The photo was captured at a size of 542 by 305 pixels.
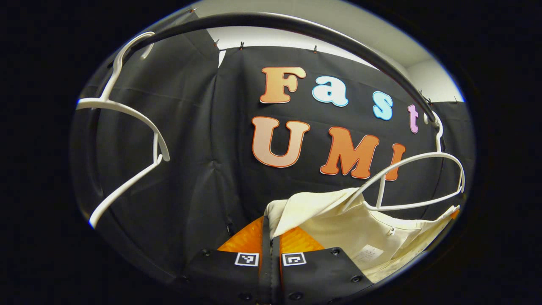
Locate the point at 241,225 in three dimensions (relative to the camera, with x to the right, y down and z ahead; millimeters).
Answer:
(-255, 691, 1002)

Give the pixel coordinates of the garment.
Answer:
(372, 230)

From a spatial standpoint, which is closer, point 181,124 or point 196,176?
point 181,124

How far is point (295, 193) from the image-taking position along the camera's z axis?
85.8 cm

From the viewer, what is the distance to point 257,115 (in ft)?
2.719

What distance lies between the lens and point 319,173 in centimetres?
80.8

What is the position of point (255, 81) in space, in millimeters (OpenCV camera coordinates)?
(-110, -564, 799)

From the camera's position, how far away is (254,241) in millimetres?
87

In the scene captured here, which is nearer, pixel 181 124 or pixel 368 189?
pixel 181 124

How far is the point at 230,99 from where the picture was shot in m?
0.845

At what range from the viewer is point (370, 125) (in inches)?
28.27

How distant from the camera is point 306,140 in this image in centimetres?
79.1

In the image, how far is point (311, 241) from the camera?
87 millimetres

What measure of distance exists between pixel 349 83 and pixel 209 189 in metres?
1.283

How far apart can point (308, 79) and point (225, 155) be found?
825 mm

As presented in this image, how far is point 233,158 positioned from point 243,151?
0.099 m

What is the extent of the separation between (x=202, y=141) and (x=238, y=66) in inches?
27.36
